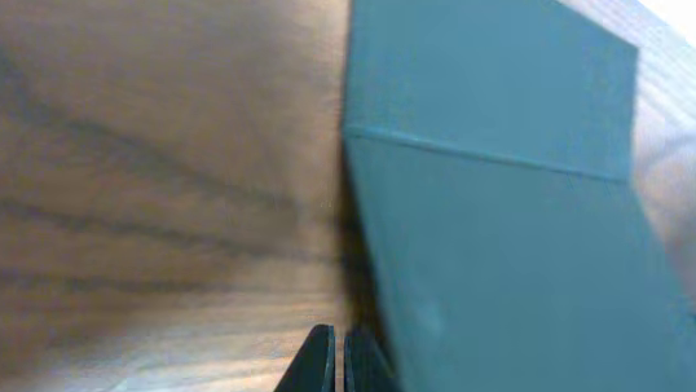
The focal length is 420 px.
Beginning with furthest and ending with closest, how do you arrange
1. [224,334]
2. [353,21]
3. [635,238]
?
[635,238]
[353,21]
[224,334]

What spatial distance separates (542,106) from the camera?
193 mm

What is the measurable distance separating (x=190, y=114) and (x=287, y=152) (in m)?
0.03

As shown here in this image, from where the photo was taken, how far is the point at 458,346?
12.0cm

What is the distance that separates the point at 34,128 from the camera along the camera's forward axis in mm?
88

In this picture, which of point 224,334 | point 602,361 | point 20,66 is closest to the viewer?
point 20,66

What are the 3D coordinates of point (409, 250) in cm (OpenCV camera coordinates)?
(1.8, 1.6, 12.6)

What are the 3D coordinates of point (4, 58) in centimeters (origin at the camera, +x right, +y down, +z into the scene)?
(-7.1, -2.8, 8.4)

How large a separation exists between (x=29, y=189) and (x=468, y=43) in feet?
0.49

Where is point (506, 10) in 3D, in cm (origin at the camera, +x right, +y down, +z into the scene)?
(6.7, -7.8, 17.8)

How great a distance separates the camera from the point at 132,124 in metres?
0.10

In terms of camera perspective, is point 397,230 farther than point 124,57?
Yes

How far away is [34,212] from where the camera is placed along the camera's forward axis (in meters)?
0.09

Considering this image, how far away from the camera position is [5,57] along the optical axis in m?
0.08

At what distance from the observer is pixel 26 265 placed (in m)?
0.09

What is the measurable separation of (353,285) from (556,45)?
15.2cm

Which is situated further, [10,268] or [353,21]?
[353,21]

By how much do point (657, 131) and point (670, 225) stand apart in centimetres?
6.9

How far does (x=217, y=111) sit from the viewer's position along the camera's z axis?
111mm

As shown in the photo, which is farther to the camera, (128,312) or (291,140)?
(291,140)

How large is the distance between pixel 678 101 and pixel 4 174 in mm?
371

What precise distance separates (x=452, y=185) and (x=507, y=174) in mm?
37

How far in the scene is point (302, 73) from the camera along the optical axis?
0.12 meters
